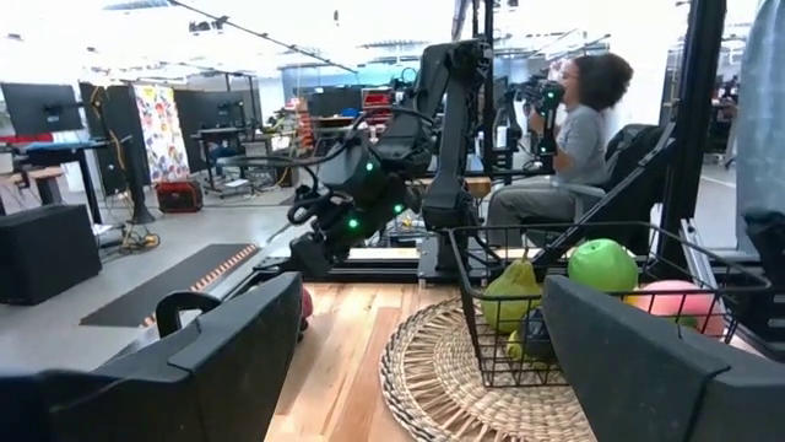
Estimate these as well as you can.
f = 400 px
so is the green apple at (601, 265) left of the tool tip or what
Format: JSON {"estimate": false}
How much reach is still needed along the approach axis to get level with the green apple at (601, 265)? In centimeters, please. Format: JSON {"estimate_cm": 33.4}
